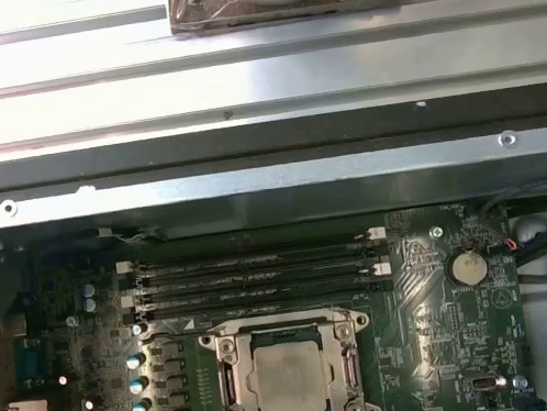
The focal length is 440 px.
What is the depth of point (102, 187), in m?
0.121
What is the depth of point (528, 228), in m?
0.273
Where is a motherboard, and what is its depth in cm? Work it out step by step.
Position in the image: (372, 330)
Opposite edges: (48, 401), (530, 359)
Size in pixels = √((530 - 48)² + (401 - 359)²) = 484 px
True size ≈ 28.0 cm
Distance from the camera = focal length × true size / size in pixels = 440 × 28.0 / 484 = 25.5 cm
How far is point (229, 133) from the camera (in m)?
0.118
